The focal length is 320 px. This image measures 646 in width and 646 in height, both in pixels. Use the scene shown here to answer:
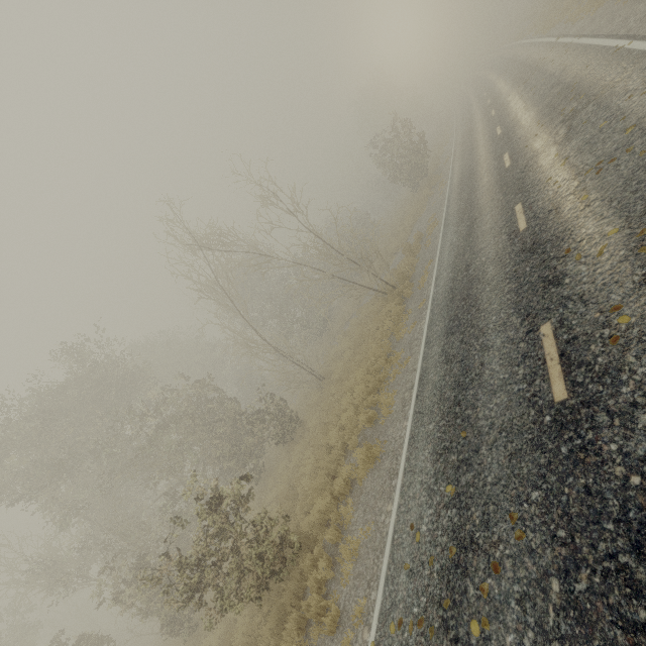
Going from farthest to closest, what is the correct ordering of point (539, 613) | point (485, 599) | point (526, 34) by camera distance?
point (526, 34)
point (485, 599)
point (539, 613)

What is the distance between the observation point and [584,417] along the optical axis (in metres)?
3.75

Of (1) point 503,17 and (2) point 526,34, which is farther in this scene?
(1) point 503,17

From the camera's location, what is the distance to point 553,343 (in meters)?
4.80

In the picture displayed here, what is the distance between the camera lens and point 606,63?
29.3ft

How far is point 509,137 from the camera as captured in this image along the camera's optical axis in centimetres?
1289

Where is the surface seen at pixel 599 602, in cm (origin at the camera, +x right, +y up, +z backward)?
(234, -237, -274)

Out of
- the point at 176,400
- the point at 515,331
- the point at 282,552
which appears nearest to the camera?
the point at 515,331

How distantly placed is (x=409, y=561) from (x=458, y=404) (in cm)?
272

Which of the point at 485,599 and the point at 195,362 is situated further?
the point at 195,362

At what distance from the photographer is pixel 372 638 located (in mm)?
4895

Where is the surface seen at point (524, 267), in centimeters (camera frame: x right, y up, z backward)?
(414, 113, -664)

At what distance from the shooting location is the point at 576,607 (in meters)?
2.86

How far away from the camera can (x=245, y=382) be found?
33.0 m

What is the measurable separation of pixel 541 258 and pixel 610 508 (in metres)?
4.68

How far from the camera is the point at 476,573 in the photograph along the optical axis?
12.7 ft

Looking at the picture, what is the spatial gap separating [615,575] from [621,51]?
12.2 metres

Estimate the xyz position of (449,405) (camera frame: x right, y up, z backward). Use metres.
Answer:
(2.50, -1.62, -6.37)

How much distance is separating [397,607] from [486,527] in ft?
6.50

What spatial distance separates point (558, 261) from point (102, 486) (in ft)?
67.1

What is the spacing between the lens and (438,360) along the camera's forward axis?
7.86 m

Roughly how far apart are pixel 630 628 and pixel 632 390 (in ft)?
6.98

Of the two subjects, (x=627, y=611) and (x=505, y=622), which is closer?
(x=627, y=611)
